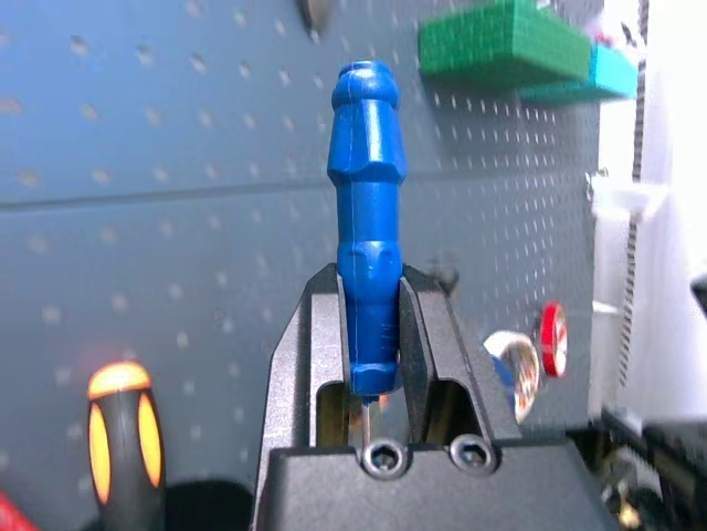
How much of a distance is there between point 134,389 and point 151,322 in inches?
1.22

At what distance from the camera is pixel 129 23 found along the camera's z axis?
18.2 centimetres

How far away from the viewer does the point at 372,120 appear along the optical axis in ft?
0.573

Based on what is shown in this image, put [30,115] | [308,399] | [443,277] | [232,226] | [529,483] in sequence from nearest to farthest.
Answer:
[529,483]
[308,399]
[30,115]
[232,226]
[443,277]

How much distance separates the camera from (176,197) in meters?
0.203

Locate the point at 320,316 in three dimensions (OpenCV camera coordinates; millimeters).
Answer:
(-11, 16, 144)

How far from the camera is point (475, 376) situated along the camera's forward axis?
123mm

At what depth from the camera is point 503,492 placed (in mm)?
80

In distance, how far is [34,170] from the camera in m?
0.164

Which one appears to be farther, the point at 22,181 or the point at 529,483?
the point at 22,181

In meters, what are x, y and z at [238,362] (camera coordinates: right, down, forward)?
(-0.061, 0.050, 0.232)

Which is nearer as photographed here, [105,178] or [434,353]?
[434,353]

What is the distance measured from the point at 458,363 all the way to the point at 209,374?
142 mm

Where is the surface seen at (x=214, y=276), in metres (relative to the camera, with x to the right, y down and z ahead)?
(-0.069, 0.004, 0.219)

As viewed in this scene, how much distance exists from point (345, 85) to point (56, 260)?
0.135m

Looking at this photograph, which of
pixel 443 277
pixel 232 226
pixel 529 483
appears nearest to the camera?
pixel 529 483

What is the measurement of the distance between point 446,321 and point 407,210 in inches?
7.57

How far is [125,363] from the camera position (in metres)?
0.190

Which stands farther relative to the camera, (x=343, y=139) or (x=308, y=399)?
(x=343, y=139)

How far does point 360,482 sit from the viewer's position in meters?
0.083

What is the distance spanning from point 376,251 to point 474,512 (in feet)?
0.354

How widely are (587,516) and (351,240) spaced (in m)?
0.120

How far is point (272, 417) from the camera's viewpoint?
0.111 meters
